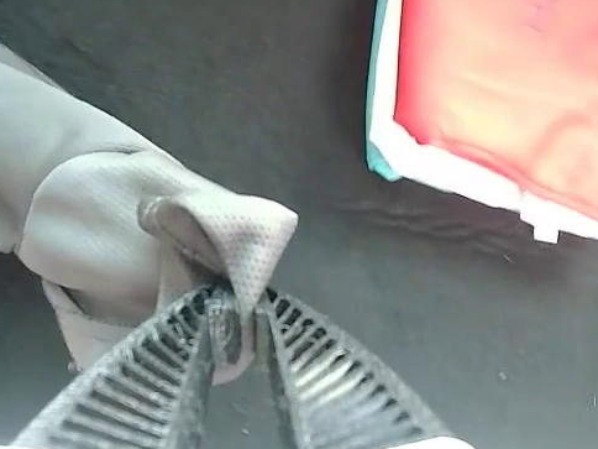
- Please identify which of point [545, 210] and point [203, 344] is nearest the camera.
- point [203, 344]
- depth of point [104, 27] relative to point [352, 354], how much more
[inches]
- about 7.5 inches
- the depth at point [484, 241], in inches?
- about 12.8 inches
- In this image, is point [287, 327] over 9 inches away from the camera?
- no
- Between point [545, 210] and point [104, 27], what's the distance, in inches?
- about 9.7 inches
